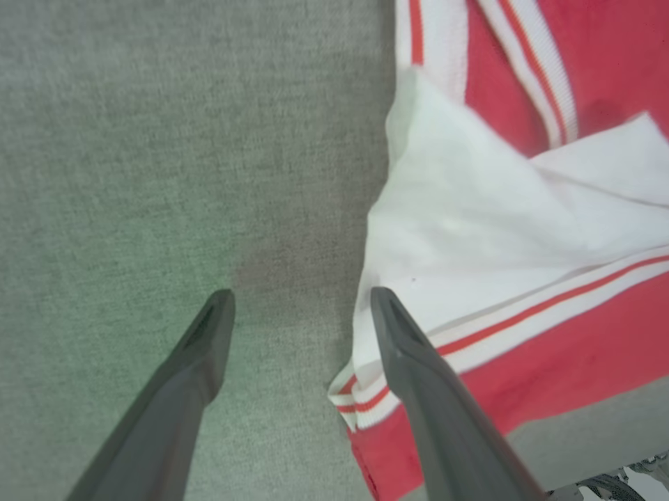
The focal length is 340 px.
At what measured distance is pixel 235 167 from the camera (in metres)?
0.106

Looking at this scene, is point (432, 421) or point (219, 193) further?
point (219, 193)

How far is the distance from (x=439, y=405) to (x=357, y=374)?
2.65 inches

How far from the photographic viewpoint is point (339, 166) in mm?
114

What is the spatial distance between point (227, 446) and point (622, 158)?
185 millimetres

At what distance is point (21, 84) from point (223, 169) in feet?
0.195

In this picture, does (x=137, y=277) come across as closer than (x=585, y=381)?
Yes

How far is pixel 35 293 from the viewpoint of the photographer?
10.2cm

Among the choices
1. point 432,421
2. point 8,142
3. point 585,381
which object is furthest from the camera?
point 585,381

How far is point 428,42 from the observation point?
106 millimetres

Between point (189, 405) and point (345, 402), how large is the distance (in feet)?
0.277

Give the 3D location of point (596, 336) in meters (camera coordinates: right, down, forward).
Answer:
(0.116, 0.038, 0.160)

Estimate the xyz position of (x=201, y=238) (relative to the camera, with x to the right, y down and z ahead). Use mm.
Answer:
(-44, -4, 110)

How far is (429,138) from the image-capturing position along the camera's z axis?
103mm

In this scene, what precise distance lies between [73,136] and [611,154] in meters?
0.175

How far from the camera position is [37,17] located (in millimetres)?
82

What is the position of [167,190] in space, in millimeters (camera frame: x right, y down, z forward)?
(-52, -19, 102)

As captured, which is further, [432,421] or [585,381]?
[585,381]

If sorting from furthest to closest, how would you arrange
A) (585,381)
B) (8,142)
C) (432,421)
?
(585,381)
(8,142)
(432,421)

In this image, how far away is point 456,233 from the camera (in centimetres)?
11.7

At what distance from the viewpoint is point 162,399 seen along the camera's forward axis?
0.212 ft

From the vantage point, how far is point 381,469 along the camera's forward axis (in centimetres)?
15.4

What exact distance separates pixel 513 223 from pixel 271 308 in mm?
87
